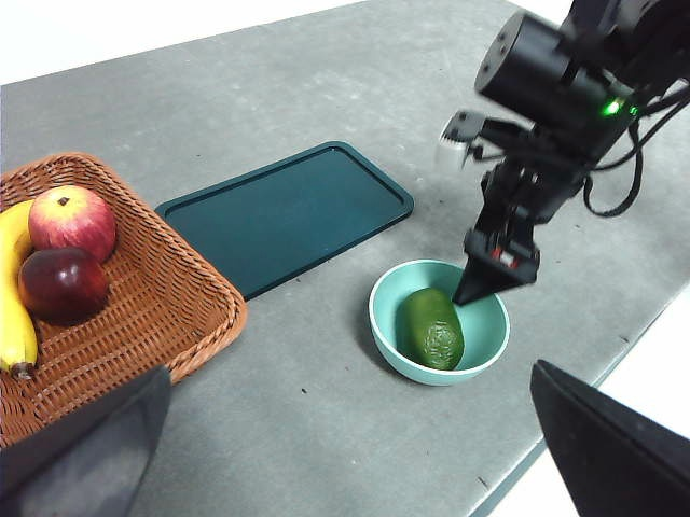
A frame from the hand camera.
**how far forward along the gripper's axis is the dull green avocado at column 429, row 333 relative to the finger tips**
Roughly 26.7 cm.

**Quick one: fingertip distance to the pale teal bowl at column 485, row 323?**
Roughly 34.4 cm.

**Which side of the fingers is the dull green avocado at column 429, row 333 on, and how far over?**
Right: 6.5 cm.

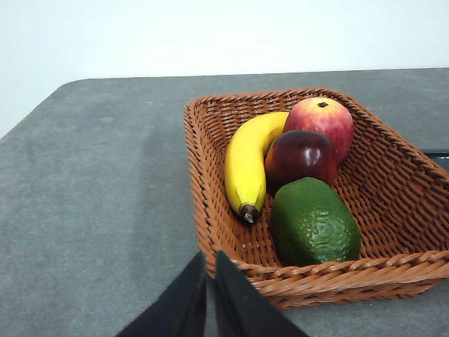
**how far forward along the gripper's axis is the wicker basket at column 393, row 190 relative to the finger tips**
Roughly 17.2 cm.

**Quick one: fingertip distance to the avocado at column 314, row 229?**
Roughly 12.4 cm.

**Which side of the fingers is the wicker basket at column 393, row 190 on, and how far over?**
Right: 15.6 cm.

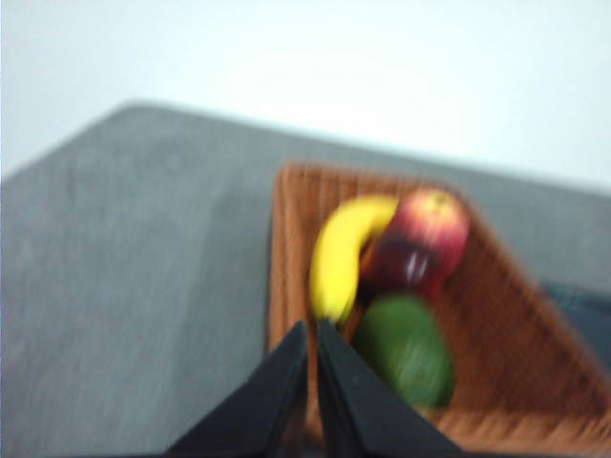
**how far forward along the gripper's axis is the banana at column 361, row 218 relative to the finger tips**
Roughly 26.5 cm.

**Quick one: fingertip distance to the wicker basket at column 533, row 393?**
Roughly 21.9 cm.

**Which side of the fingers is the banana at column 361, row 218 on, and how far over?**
Right: 4.3 cm.

